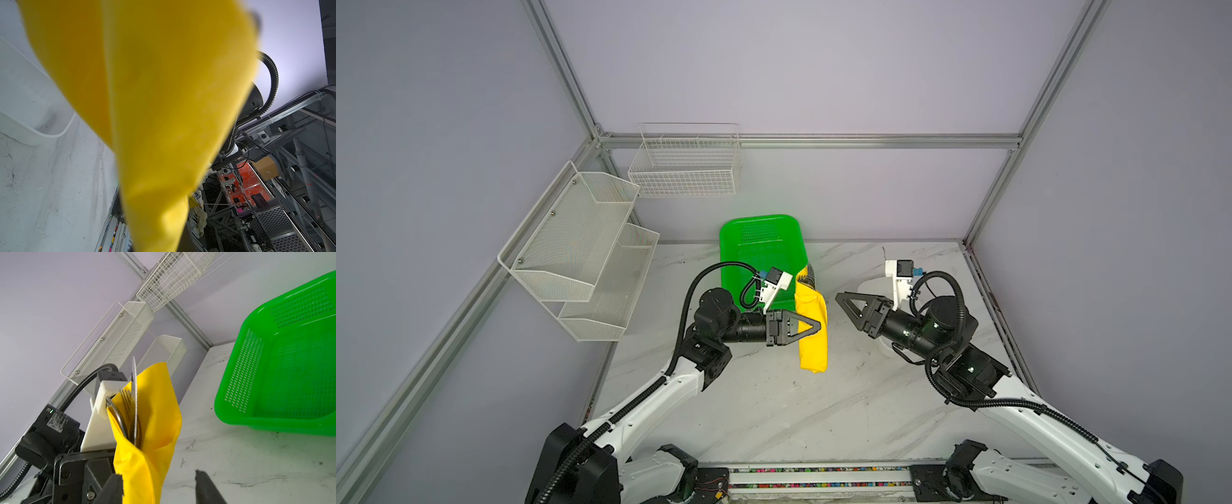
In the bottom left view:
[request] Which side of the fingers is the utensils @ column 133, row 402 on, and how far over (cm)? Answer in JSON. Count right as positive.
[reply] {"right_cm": -1.6}
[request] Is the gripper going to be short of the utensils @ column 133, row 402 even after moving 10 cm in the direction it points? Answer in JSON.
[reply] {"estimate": false}
